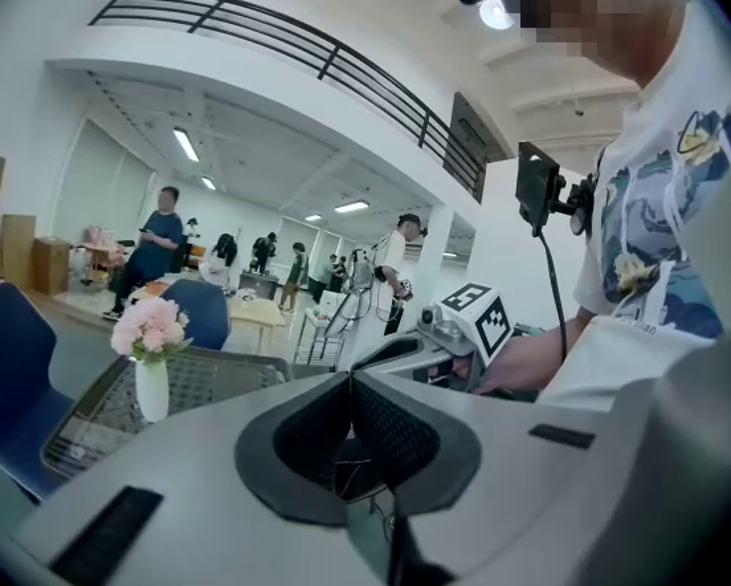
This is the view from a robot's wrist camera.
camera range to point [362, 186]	131.0 in
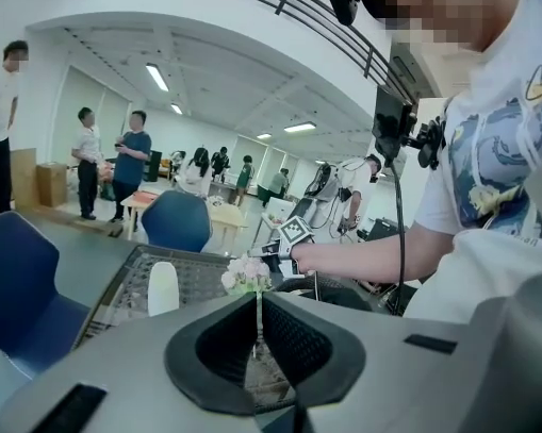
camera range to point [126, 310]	12.3 in
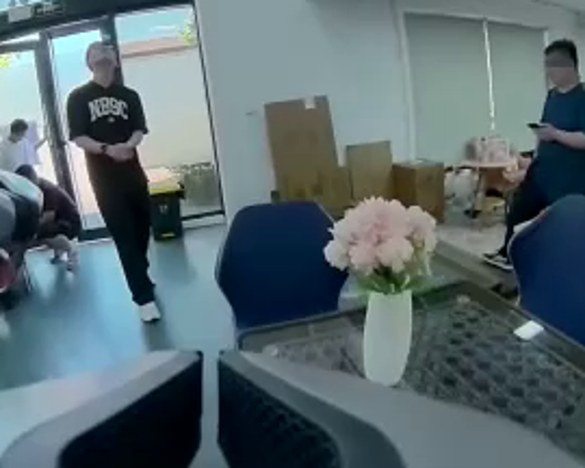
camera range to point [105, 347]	69.0 in
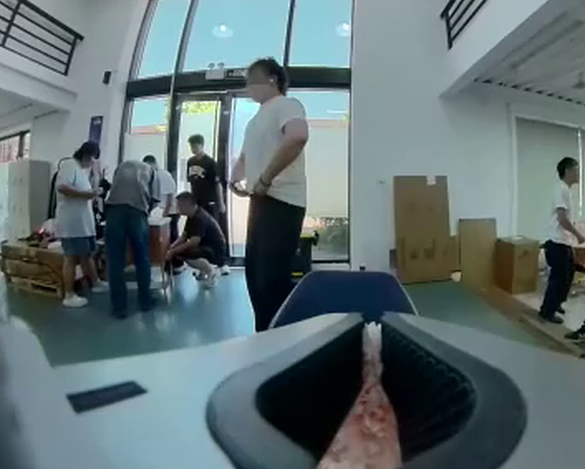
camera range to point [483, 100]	96.4 in
